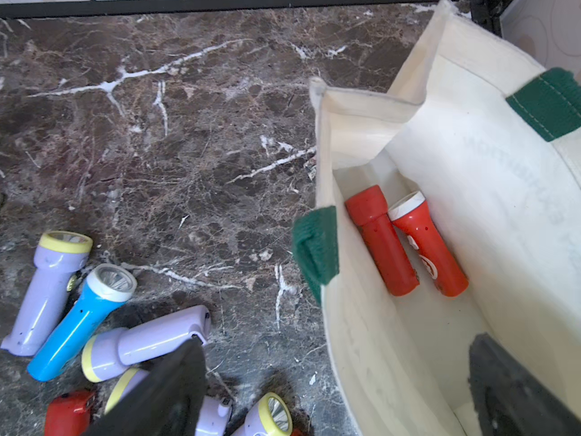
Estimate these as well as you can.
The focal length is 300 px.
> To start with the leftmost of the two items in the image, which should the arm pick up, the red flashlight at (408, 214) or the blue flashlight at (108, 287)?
the blue flashlight
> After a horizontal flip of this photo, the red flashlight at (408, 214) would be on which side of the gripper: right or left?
left
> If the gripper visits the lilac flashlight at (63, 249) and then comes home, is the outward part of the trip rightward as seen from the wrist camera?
no
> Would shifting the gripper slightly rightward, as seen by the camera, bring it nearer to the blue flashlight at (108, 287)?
no
